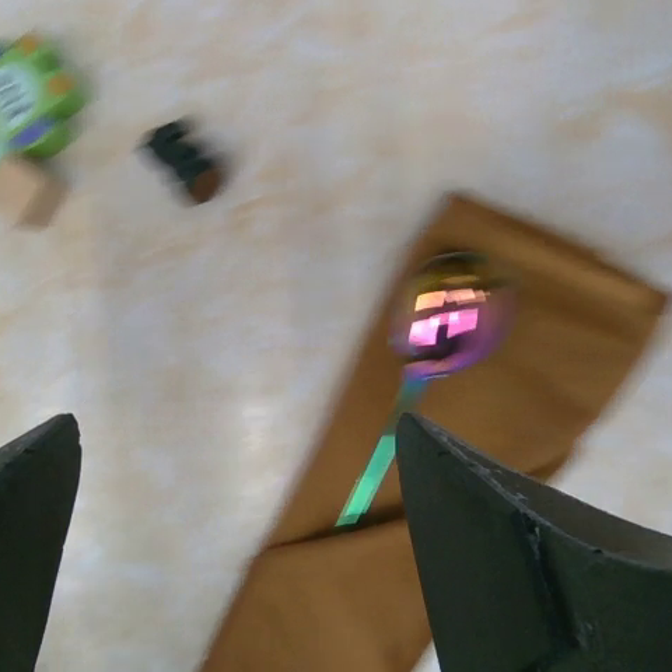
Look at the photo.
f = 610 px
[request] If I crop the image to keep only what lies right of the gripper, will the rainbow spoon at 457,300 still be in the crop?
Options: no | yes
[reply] yes
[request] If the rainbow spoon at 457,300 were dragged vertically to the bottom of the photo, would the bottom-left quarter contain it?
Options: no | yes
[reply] no
